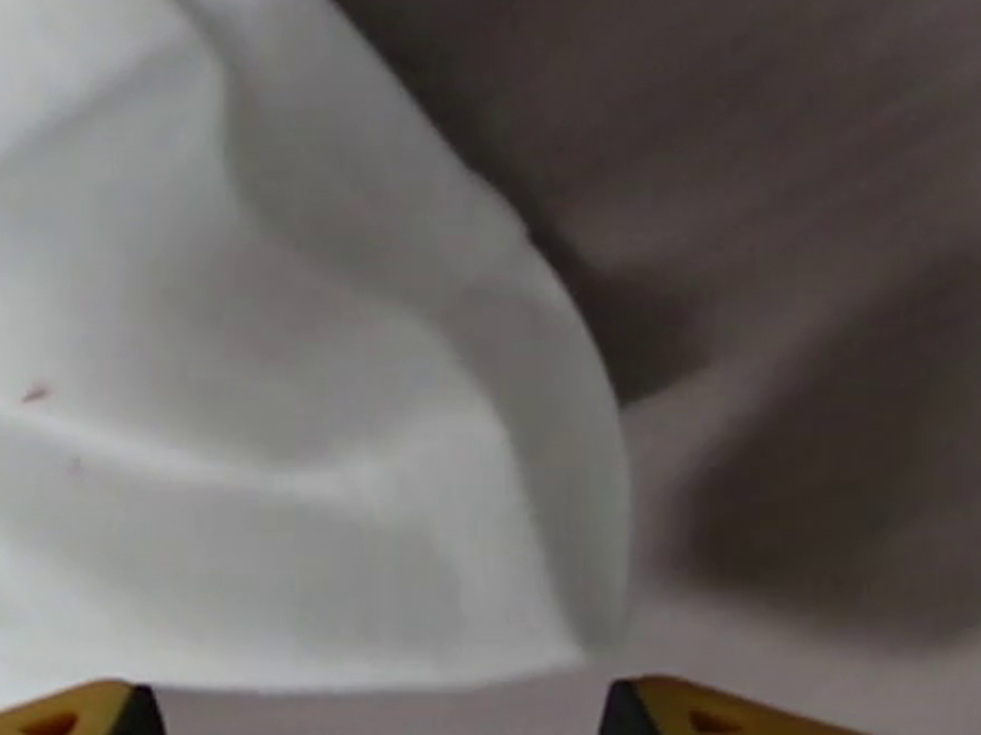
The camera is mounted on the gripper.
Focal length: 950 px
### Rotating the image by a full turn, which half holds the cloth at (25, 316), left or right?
Left.

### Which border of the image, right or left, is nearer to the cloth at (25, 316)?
Left.

